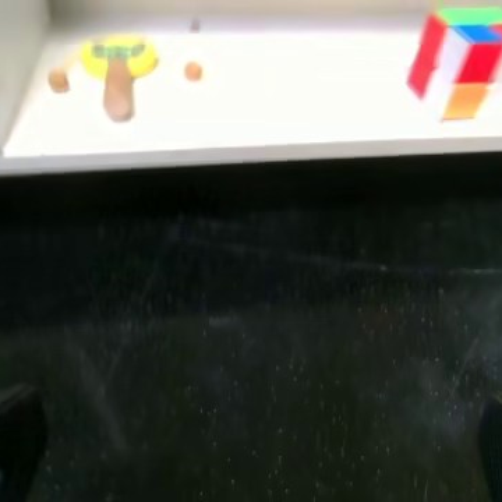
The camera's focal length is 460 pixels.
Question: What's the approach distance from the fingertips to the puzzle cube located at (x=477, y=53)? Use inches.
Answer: 8in in the pointing direction.

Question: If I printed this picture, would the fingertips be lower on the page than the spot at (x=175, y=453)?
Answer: No.

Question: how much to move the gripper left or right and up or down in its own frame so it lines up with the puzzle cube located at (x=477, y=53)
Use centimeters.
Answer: The gripper should go 12cm right and 5cm up.

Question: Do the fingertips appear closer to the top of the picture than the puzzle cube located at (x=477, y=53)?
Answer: No.

